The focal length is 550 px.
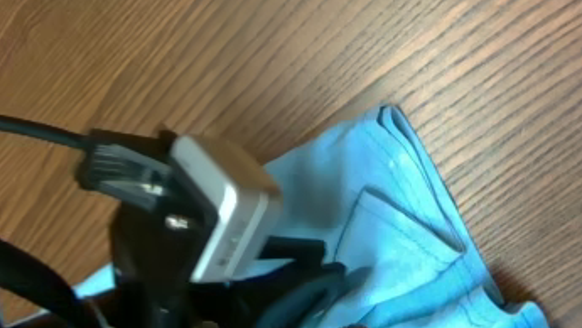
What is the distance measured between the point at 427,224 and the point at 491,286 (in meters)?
0.047

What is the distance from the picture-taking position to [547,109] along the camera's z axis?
0.932 ft

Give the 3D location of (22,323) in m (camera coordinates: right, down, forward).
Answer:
(-0.097, 0.058, 0.196)

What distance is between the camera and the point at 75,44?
15.65 inches

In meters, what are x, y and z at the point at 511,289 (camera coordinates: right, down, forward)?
(0.119, 0.068, 0.298)

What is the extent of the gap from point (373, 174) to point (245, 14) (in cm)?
12.9

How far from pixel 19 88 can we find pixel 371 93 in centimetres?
28.0

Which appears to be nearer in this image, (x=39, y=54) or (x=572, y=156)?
(x=572, y=156)

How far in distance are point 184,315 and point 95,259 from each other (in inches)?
8.95

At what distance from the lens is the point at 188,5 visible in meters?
0.359

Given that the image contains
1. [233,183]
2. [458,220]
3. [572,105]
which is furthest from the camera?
[458,220]

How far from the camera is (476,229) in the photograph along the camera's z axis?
0.992ft

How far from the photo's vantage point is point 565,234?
286 millimetres

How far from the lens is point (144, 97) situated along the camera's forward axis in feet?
1.240

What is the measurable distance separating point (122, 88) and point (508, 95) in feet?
0.831

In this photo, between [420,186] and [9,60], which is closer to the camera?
[420,186]

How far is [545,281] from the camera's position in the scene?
29.1cm

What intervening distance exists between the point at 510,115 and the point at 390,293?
12.0cm

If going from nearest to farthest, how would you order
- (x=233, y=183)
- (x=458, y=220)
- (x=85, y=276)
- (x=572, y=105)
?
(x=233, y=183) → (x=572, y=105) → (x=458, y=220) → (x=85, y=276)

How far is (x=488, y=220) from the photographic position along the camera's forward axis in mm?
300

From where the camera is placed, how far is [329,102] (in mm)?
327

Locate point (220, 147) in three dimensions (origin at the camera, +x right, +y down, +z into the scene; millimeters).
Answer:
(-26, -6, 198)

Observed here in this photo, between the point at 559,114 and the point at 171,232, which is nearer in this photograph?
the point at 171,232
